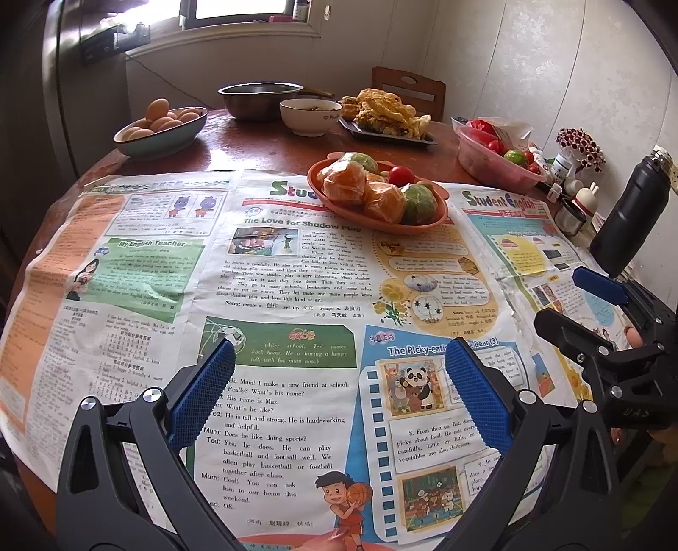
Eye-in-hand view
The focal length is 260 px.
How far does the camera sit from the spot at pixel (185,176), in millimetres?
280
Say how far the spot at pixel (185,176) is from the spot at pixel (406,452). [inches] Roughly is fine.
14
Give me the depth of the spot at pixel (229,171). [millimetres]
296
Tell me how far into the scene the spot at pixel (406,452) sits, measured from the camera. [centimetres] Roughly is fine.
12
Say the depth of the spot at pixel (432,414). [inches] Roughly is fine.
6
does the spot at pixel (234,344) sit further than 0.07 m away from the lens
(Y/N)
Y
